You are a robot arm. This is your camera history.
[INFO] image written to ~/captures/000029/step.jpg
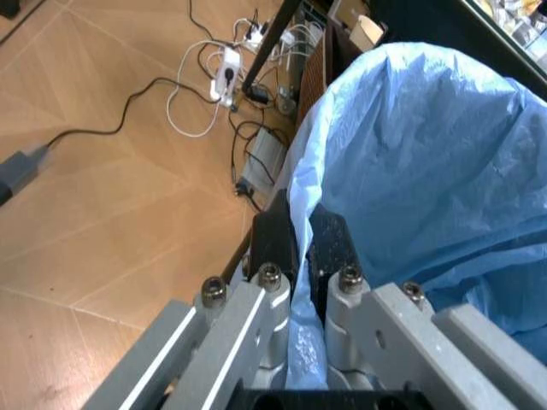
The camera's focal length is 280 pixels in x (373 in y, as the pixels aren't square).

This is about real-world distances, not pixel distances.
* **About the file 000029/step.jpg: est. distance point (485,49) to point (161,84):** 111.0 cm.
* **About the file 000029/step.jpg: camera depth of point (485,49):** 24.6 cm.
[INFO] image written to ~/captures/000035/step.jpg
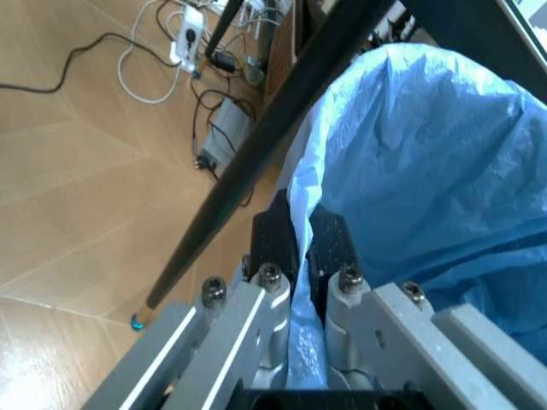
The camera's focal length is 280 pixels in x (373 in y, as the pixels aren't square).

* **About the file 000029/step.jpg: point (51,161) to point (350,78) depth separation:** 63.9 cm.
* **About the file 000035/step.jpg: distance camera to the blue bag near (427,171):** 18.5 cm.
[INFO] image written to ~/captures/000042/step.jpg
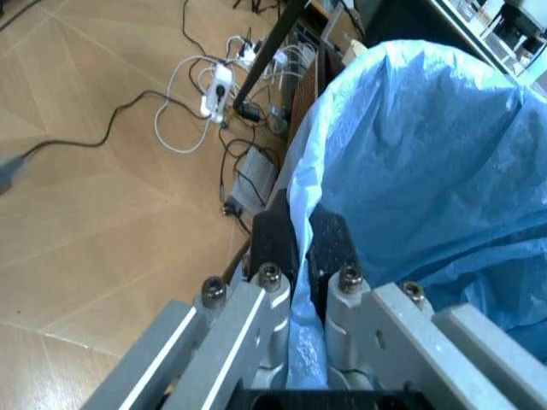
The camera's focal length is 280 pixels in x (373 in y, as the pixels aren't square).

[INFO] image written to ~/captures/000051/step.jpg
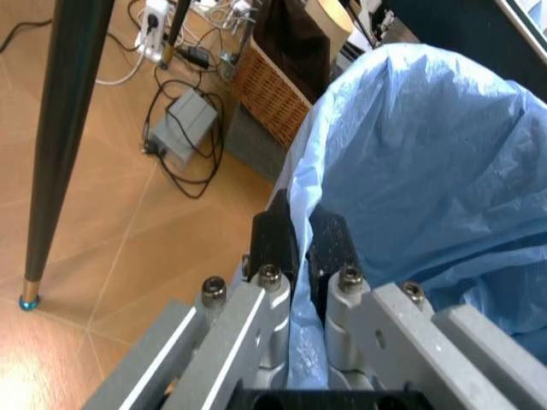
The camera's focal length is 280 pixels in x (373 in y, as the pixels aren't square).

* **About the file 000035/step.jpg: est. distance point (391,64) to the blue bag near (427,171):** 7.1 cm.
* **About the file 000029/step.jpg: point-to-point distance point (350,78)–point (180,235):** 81.8 cm.
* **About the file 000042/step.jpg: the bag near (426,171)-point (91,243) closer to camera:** The bag near (426,171).
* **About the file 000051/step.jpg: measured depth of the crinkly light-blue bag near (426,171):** 18.4 cm.
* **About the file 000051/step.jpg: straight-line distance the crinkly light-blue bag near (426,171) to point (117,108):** 100.4 cm.
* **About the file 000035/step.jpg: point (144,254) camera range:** 77.1 cm.
